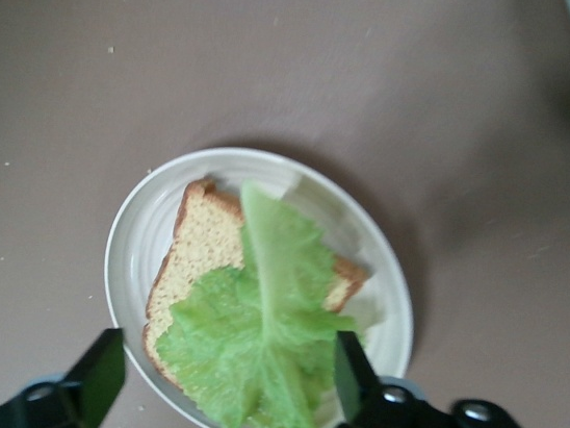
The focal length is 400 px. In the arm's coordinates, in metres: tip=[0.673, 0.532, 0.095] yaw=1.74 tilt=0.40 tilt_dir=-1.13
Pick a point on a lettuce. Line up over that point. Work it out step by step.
Lettuce: at (248, 346)
Spot straight below the gripper: (272, 295)
Offset right in the picture ≈ -0.017 m
Offset up in the picture ≈ -0.037 m
Picture right, in the arm's axes = (cos(yaw), sin(yaw)) = (cos(1.74), sin(1.74)) = (-0.168, 0.986)
Picture up, in the arm's axes = (-sin(yaw), cos(yaw)) = (-0.986, -0.168)
Move = offset right × picture right + offset up × picture up = -0.017 × (-0.168, 0.986) + (-0.037) × (-0.986, -0.168) = (0.039, -0.011) m
Target = tip + move = (0.673, 0.532) + (0.039, -0.011) = (0.712, 0.521) m
Distance to move = √(0.039² + (-0.011)²) = 0.041 m
Lined up before moving (within 0.02 m)? 0.041 ≥ 0.02, so no
